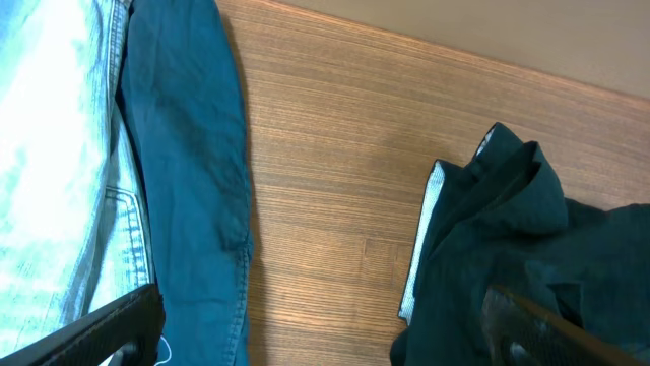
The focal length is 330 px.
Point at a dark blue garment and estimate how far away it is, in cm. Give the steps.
Location: (184, 111)
Endpoints: (144, 187), (248, 176)
Size in pixels = √((248 − 144)² + (187 − 176)²) = 105 px
Real size ≈ 9.6 cm
Depth = focal length × real size ÷ size in pixels = 330 × 9.6 ÷ 105 = 30.2 cm
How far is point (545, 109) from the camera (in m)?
0.454
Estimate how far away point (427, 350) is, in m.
0.289
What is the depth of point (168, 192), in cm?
28.5
